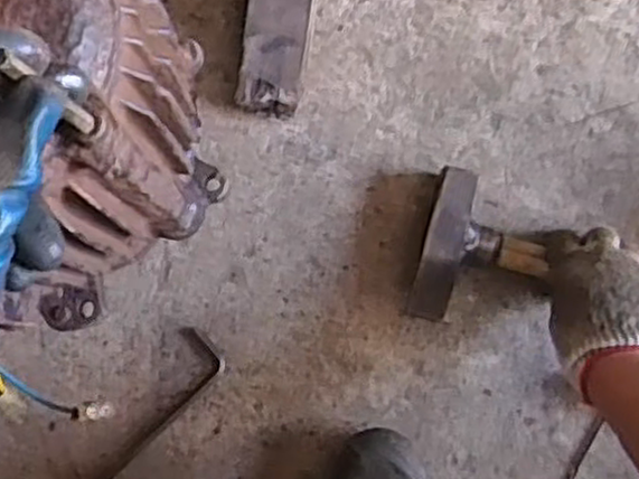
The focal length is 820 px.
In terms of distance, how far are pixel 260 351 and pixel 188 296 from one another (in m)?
0.075

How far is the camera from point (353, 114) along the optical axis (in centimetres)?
69.4

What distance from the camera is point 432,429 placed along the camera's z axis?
0.661 meters

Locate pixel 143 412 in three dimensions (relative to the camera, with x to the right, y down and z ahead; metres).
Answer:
(-0.144, 0.141, 0.657)

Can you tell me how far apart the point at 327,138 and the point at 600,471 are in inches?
13.74

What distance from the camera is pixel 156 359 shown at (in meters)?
0.664

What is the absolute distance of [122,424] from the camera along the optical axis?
655 millimetres

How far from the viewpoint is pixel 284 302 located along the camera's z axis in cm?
67.2

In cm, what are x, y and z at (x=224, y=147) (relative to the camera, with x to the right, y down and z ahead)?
(-8.2, -7.8, 68.8)

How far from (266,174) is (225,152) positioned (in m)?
0.040

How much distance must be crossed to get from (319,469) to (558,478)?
0.192 metres

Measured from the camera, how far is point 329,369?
0.667 m

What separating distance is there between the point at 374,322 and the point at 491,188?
0.486 ft

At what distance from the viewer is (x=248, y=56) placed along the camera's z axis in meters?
0.646

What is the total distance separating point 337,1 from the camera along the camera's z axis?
70.7 cm

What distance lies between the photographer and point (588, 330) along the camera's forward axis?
573 millimetres

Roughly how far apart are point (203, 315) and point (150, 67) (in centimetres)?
29.5

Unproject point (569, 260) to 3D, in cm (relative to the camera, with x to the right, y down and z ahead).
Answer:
(18.0, 1.5, 60.2)
